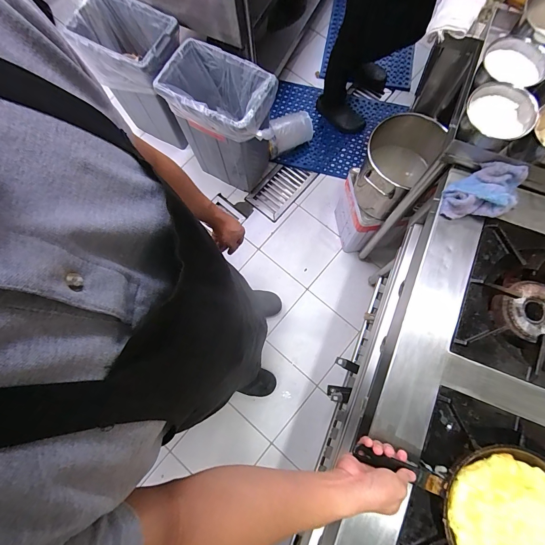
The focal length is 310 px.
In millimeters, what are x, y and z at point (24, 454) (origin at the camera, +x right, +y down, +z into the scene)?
(-126, 93, 159)

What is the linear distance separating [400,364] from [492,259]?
28.5cm

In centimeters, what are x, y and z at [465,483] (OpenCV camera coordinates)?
(31.8, 34.6, 51.3)

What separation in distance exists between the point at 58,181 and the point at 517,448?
0.706m

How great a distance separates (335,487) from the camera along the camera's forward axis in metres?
0.406

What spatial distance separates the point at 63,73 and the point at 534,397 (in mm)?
810

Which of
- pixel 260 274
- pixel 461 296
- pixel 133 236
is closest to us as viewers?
pixel 133 236

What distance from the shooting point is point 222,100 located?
1.328 m

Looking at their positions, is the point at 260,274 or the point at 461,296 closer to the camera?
the point at 461,296

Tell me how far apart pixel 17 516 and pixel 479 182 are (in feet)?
2.662

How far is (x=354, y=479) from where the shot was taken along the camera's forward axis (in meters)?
0.421

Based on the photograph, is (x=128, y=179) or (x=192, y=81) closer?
(x=128, y=179)

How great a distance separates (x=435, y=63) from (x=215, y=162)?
0.910 m

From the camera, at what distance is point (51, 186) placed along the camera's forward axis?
0.620 feet

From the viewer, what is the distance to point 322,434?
129.2 cm

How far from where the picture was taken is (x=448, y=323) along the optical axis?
61.5 centimetres

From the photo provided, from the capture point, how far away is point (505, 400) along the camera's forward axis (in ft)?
1.886

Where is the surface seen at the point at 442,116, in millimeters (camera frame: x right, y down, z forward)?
(559, -514, 1027)

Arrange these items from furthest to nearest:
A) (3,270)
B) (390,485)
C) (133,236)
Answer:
(390,485), (133,236), (3,270)

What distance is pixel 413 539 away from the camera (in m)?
0.527

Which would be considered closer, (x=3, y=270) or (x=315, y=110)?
(x=3, y=270)

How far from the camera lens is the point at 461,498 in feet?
1.665

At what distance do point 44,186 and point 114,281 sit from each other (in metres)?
0.071
